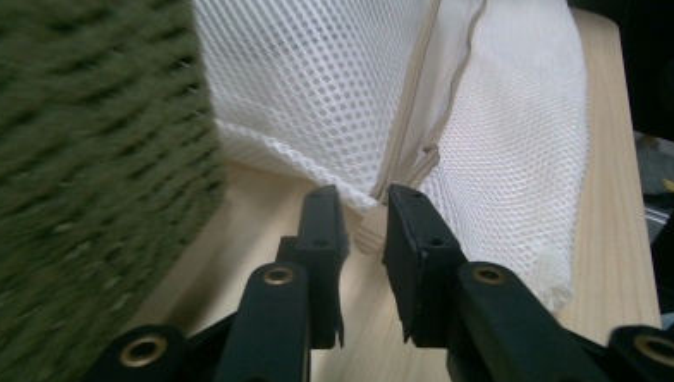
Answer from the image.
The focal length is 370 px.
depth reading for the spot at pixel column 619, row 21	36.8 centimeters
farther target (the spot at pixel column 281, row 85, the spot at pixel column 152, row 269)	the spot at pixel column 281, row 85
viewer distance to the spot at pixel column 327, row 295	7.5 centimeters
